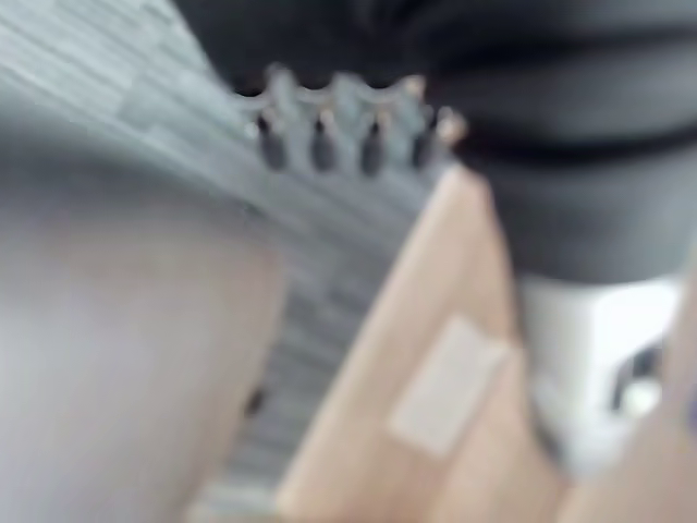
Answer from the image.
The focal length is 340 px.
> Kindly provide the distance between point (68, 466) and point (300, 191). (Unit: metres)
0.51 metres
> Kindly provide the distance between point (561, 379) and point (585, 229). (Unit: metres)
0.07 metres
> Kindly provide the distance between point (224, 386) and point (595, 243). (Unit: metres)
0.11 metres
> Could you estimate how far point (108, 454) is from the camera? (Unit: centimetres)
7 centimetres
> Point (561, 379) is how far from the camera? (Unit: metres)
0.14 metres
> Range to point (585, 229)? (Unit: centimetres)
10 centimetres
